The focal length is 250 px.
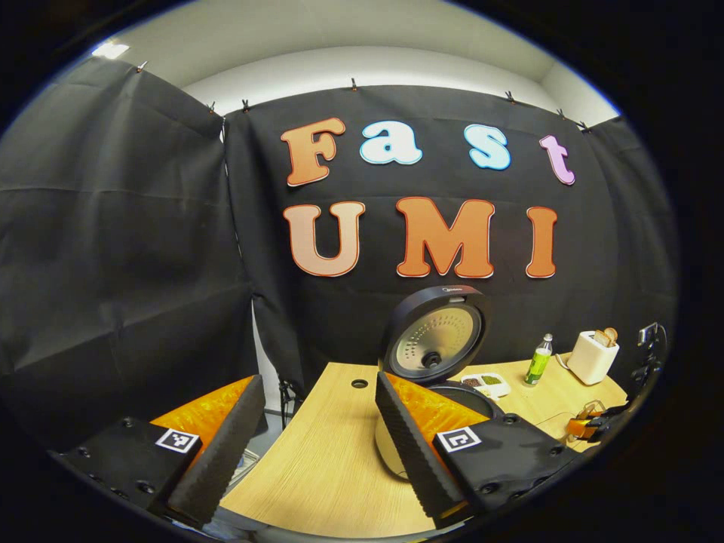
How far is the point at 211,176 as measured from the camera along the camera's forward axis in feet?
2.669

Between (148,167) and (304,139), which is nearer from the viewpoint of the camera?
(148,167)

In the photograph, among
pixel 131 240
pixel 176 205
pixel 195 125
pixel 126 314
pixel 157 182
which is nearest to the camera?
pixel 126 314

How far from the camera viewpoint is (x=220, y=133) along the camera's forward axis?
87.0cm

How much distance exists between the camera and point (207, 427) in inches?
2.77

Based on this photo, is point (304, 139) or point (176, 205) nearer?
point (176, 205)

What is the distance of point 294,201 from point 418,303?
74.8 centimetres

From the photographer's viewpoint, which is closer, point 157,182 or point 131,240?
point 131,240

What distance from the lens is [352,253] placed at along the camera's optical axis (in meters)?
0.901

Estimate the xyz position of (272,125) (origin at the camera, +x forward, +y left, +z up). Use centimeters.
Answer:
(87.4, 37.3, 78.1)

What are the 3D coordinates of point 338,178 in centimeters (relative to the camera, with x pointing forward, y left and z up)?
(86.7, 7.6, 40.8)

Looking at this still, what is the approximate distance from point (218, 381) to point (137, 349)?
0.387 m

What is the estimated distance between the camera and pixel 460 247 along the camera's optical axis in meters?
0.820

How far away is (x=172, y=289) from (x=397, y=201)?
32.95 inches

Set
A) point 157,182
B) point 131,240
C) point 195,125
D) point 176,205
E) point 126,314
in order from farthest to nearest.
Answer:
point 195,125, point 176,205, point 157,182, point 131,240, point 126,314

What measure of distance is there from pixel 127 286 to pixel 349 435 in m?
0.734

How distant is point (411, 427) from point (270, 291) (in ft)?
3.403

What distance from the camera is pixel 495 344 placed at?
836 millimetres

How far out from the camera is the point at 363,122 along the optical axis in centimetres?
81.4

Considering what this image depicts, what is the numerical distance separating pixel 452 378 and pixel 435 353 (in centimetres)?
39.6

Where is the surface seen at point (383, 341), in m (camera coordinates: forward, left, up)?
(0.427, -0.043, -0.144)

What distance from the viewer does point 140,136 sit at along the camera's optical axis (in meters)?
0.398

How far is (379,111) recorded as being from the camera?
794mm
